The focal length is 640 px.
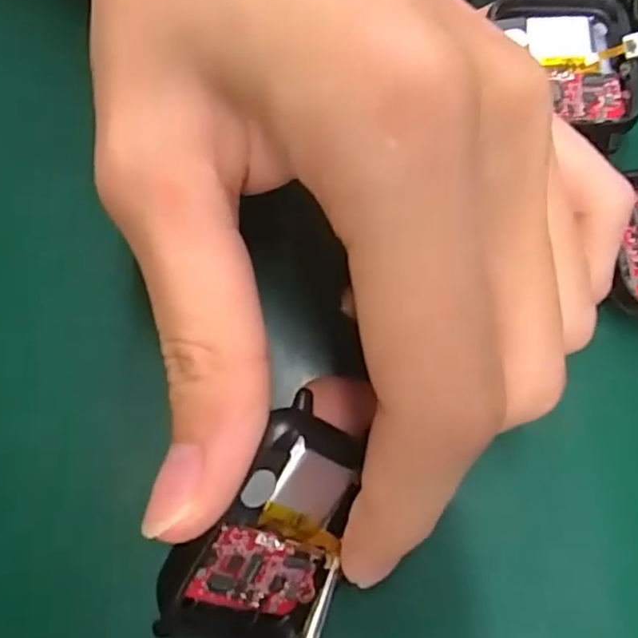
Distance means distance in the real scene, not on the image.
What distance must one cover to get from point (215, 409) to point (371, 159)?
48 millimetres

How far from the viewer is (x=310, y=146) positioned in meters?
0.094

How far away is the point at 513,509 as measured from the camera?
0.518m

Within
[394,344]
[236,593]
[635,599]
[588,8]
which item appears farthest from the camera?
[635,599]

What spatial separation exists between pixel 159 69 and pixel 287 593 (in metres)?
0.102

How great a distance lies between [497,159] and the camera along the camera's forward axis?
0.102 meters

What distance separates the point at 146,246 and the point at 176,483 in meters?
0.041

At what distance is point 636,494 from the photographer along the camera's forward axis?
1.644 ft

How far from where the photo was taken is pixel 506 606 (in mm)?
499

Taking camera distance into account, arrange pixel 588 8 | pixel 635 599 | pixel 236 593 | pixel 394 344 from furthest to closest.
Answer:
1. pixel 635 599
2. pixel 588 8
3. pixel 236 593
4. pixel 394 344

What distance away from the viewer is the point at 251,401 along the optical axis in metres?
0.108

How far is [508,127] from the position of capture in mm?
101

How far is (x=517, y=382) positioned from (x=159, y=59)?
0.084 m

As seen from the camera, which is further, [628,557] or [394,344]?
[628,557]

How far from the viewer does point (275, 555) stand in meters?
0.126

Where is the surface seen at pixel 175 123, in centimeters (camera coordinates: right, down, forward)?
(-2.5, -3.4, 10.8)

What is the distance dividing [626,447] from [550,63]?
0.409 m

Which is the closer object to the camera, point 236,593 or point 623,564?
point 236,593

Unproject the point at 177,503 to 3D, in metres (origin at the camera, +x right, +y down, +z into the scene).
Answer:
(-0.023, 0.030, 0.105)

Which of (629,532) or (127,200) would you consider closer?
(127,200)

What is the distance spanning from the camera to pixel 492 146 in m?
0.100

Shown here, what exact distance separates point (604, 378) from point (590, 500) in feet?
0.308

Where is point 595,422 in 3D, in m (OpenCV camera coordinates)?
(0.211, 0.078, 0.509)
